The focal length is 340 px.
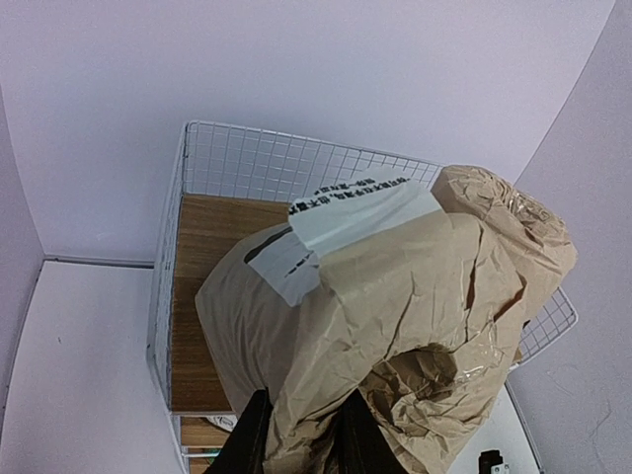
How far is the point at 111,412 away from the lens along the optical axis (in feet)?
1.481

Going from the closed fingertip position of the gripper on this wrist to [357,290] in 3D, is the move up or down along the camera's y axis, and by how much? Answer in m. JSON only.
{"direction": "up", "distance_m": 0.039}

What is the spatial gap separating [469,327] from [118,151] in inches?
23.69

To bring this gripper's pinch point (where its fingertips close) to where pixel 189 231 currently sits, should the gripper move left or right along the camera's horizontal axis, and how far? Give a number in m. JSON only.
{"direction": "left", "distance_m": 0.094}

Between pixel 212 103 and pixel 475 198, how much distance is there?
45.6cm

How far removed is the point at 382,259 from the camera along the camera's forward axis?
0.268ft

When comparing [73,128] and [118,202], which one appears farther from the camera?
[118,202]

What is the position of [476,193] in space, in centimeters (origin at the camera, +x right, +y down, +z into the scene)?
(9.9, -2.2, 17.9)

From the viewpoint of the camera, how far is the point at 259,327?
0.101m

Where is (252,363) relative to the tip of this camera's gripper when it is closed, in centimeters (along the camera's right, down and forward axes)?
(-1.7, -1.1, 0.8)

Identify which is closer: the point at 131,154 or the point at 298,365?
the point at 298,365

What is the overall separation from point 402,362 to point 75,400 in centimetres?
60.4

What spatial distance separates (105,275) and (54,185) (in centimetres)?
22.4

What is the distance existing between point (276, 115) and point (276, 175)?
0.119 meters

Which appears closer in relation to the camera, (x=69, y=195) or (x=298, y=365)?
(x=298, y=365)

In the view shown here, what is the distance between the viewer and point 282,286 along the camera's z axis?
0.319 feet

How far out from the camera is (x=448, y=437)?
0.314ft

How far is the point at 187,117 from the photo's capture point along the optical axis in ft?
1.678

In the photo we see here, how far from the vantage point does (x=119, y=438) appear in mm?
425

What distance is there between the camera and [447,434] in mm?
96

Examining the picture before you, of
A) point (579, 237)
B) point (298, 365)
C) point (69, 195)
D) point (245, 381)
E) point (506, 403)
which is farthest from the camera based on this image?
point (506, 403)

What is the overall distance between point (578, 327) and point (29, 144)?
119.7cm

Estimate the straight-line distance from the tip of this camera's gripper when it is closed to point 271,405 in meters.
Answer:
0.013

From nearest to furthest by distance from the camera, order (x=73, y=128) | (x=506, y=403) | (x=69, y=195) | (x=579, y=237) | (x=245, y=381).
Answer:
(x=245, y=381) < (x=73, y=128) < (x=69, y=195) < (x=579, y=237) < (x=506, y=403)

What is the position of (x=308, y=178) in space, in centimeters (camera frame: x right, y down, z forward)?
(0.4, -10.2, 63.7)

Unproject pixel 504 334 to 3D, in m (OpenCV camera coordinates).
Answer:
(0.069, 0.036, 0.100)

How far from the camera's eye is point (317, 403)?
7.3cm
